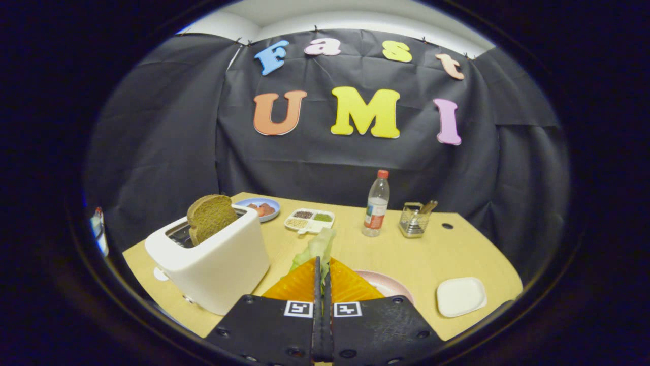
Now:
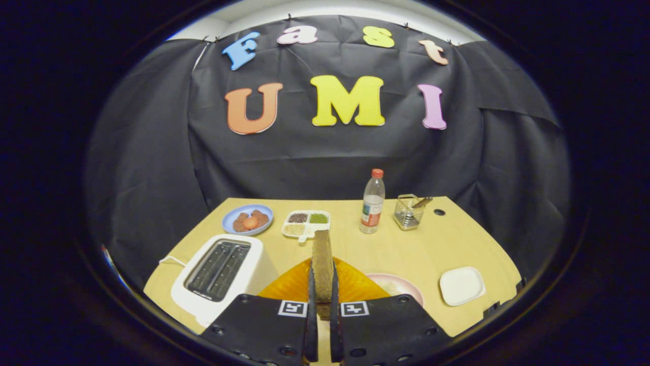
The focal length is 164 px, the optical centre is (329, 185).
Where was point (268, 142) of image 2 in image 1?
[288, 144]
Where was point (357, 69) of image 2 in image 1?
[375, 82]
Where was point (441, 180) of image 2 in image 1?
[454, 198]
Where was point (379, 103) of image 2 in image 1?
[394, 116]
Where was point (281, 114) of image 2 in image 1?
[302, 120]
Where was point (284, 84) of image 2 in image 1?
[308, 92]
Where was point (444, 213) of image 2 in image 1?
[451, 227]
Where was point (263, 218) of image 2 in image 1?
[269, 210]
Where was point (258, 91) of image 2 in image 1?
[284, 97]
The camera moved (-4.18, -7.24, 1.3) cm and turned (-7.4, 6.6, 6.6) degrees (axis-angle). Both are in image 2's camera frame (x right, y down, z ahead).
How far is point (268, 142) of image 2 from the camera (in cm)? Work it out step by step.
Match in image 1: (288, 144)
Lens distortion: too large to triangulate
Depth by eye ≈ 75.5 cm
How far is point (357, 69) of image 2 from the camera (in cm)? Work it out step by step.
Match in image 1: (375, 82)
Lens distortion: too large to triangulate
Depth by eye ≈ 62.7 cm
